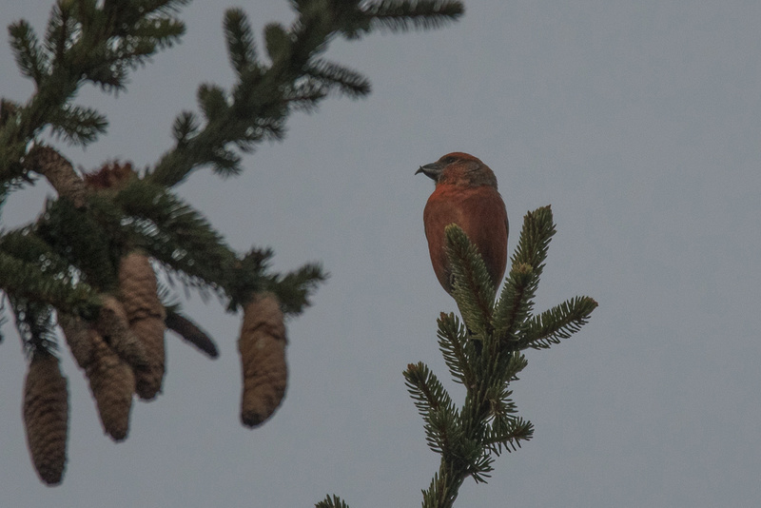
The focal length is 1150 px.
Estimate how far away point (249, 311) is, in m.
0.929
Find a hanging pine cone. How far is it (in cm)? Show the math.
Pixel: (144, 319)
Edges: (134, 252), (155, 395)
Size in pixels = √((155 - 134)² + (395 - 252)²) = 145 px
Physical size ≈ 11.5 cm
Depth = focal length · physical size / size in pixels = 1150 · 11.5 / 145 = 91.2 cm
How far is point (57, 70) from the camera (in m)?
0.968
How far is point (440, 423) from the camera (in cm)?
108.3
